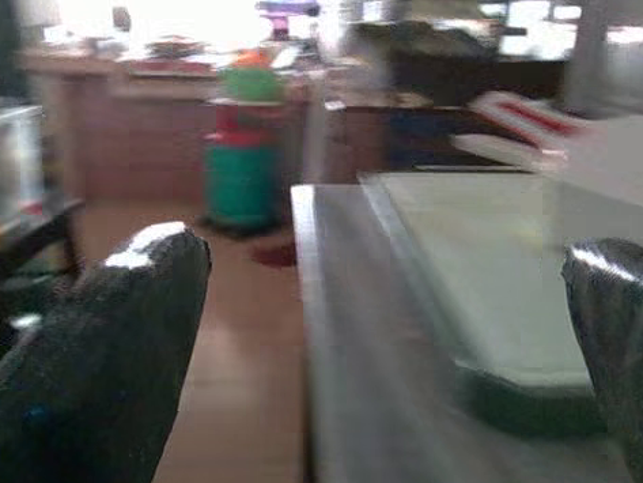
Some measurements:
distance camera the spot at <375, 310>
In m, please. I'd say 0.329 meters.
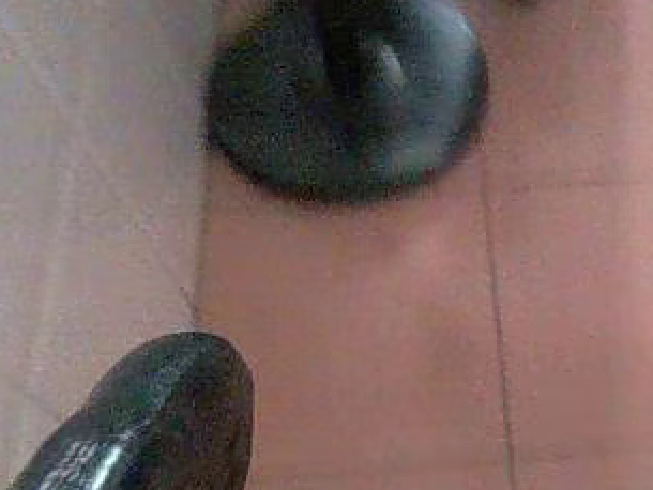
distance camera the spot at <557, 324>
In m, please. I'd say 0.764 meters.
